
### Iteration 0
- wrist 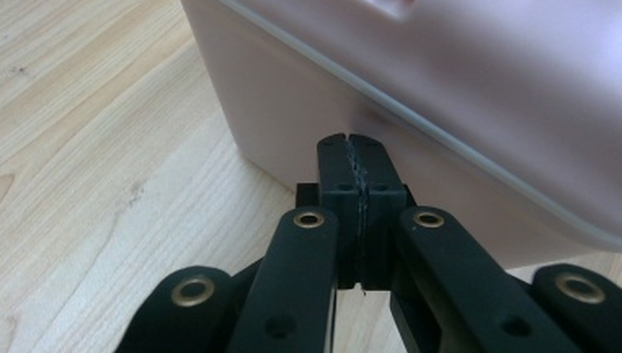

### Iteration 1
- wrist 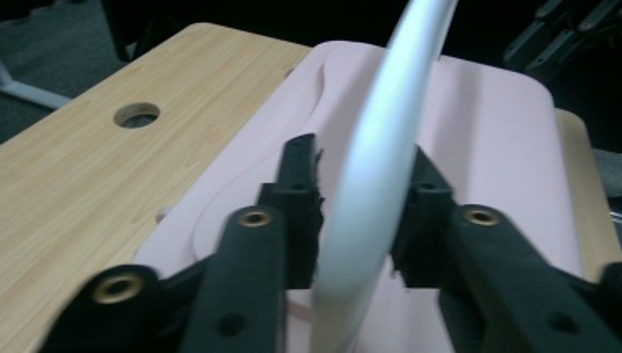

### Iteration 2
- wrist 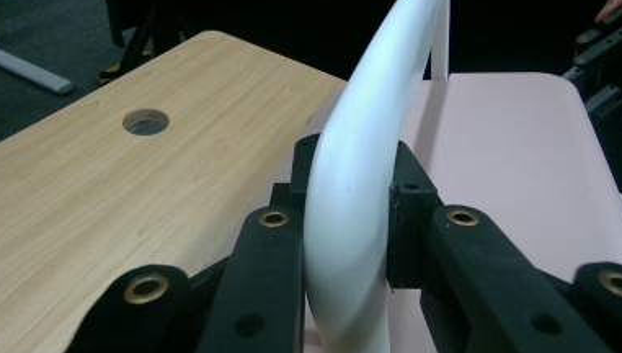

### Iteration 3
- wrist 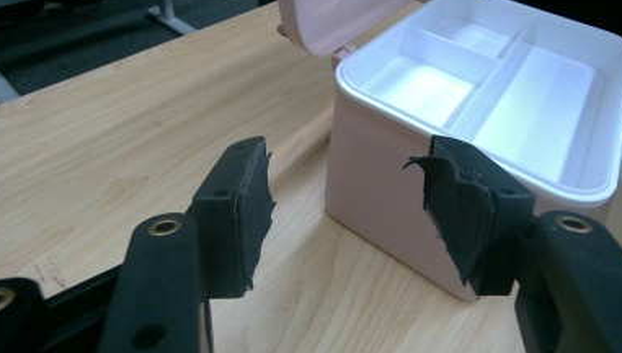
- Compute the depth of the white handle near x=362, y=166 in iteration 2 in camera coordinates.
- around 81 mm
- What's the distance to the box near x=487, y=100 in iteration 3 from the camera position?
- around 233 mm
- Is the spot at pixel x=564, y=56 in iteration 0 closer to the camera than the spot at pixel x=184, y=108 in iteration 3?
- yes
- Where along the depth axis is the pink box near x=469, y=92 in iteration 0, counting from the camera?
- around 74 mm
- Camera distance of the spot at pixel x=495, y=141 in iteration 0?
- around 87 mm
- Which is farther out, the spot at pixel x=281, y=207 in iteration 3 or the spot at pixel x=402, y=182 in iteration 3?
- the spot at pixel x=281, y=207 in iteration 3
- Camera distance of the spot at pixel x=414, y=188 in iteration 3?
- around 214 mm
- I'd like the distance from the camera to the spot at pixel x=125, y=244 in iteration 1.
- around 296 mm
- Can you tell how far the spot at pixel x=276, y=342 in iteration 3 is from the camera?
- around 232 mm
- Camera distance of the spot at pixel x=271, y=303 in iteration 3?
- around 249 mm
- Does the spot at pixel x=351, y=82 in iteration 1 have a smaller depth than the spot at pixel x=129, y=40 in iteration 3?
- yes
